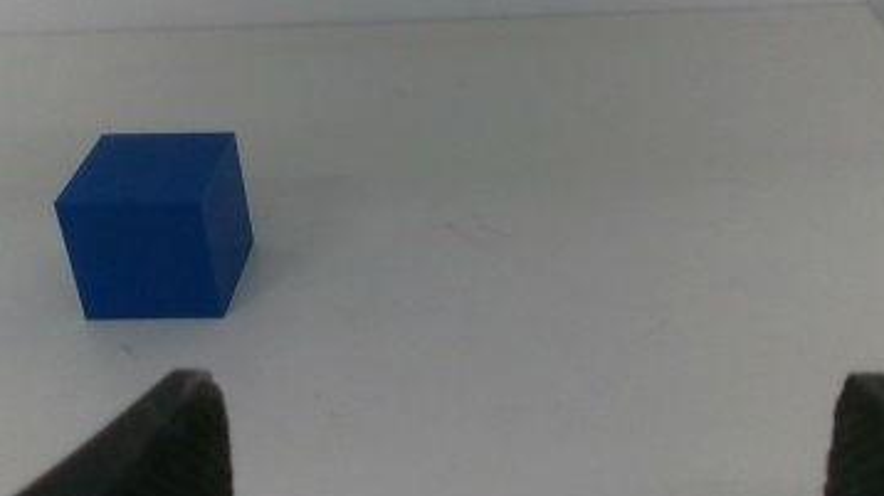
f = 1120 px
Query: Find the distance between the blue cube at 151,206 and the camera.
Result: Looks like 38.7 cm.
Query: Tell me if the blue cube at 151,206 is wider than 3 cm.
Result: Yes.
